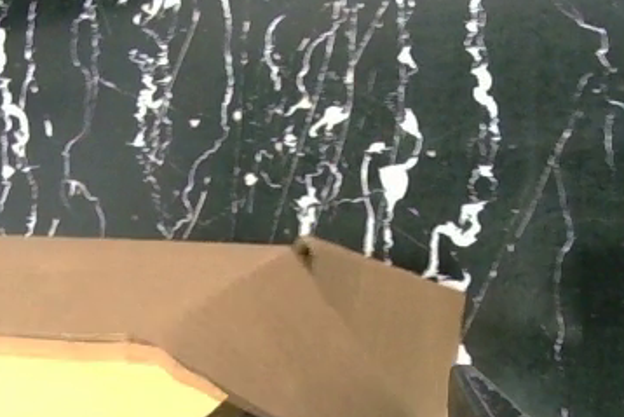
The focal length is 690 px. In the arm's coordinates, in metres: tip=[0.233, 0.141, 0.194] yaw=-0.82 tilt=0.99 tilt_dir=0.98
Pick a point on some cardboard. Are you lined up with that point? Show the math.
Cardboard: pixel (82, 327)
Going straight down, the gripper lands at: (377, 377)
Gap right in the picture ≈ -0.034 m
Gap up in the picture ≈ 0.010 m
Picture right, in the arm's axes = (cos(yaw), sin(yaw)) = (cos(-0.82), sin(-0.82)) = (0.682, -0.731)
Picture up, in the arm's axes = (-sin(yaw), cos(yaw)) = (0.731, 0.682)
Move = gap right × picture right + gap up × picture up = -0.034 × (0.682, -0.731) + 0.010 × (0.731, 0.682) = (-0.016, 0.032) m
Target = tip + move = (0.233, 0.141) + (-0.016, 0.032) = (0.217, 0.173) m
Distance to move = √((-0.016)² + 0.032²) = 0.036 m
Lined up (within 0.02 m)? 0.036 ≥ 0.02, so no
